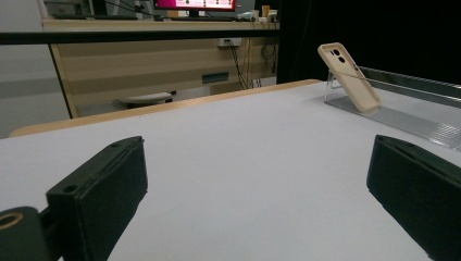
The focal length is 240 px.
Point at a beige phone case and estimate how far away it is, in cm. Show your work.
Position in the image: (333, 53)
Edges: (326, 44), (372, 108)
Size in the image = √((372 − 326)² + (108 − 44)²) = 79 px
Real size ≈ 17.1 cm
Distance = focal length × real size ÷ size in the image = 240 × 17.1 ÷ 79 = 51.9 cm
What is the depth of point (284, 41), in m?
1.57
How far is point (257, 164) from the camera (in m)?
0.30
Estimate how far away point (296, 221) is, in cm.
21.9
